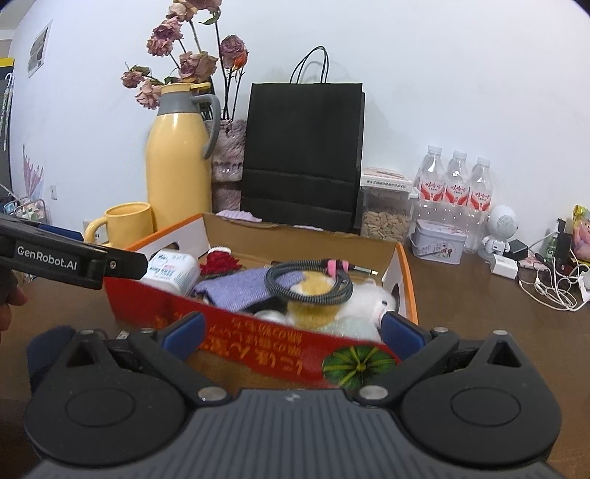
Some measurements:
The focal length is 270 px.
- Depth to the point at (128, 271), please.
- I'd say 0.154 m.
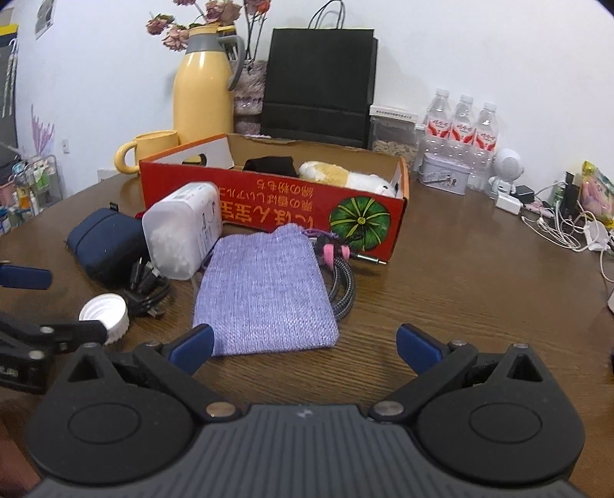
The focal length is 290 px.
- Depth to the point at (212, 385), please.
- I'd say 0.154 m.
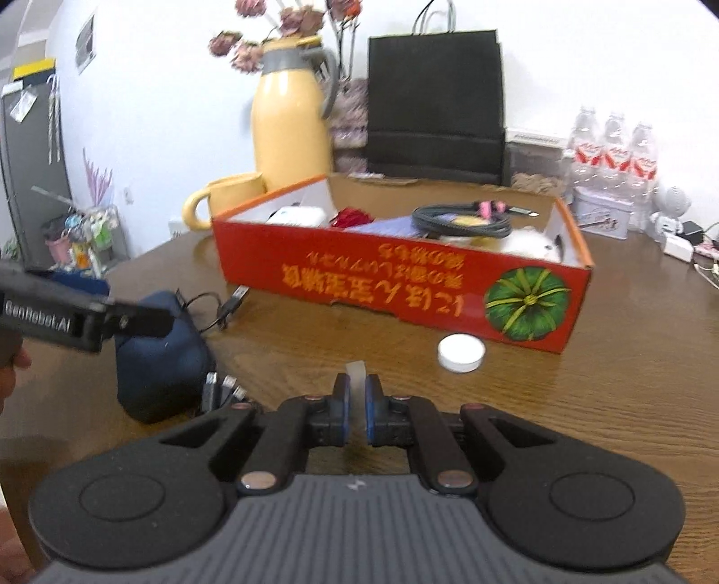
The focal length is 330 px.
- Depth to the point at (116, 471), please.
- I'd say 0.047 m.
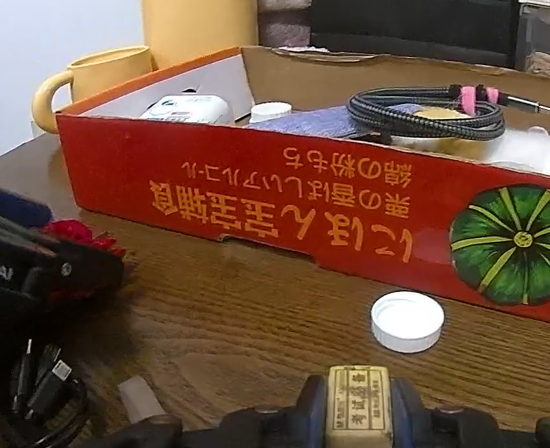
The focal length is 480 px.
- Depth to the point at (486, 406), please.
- I'd say 0.157 m.
